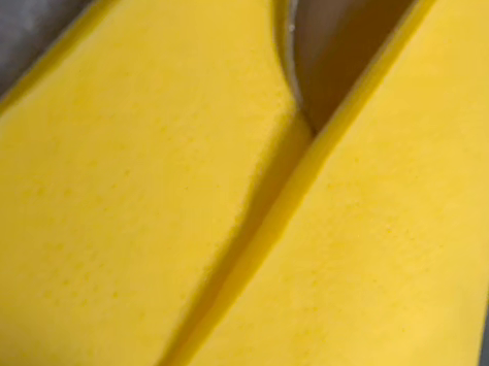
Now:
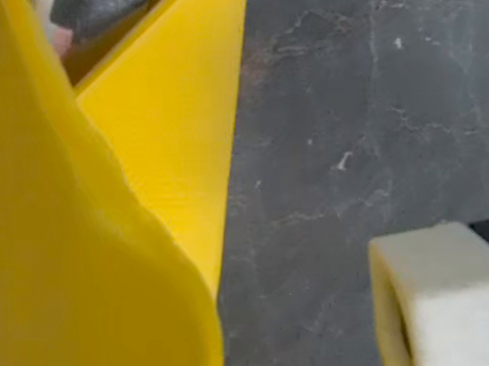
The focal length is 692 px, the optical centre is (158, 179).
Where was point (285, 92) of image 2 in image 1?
out of view
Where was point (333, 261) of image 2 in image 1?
out of view
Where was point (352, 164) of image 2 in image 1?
out of view
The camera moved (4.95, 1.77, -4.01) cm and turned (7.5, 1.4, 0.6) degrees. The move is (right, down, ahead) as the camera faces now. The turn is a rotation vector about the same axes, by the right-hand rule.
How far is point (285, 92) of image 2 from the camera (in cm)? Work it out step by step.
Same point in image 1: out of view, so can't triangulate
Depth ≈ 20.7 cm
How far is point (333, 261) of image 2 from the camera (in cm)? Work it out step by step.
Same point in image 1: out of view, so can't triangulate
Depth ≈ 23.4 cm
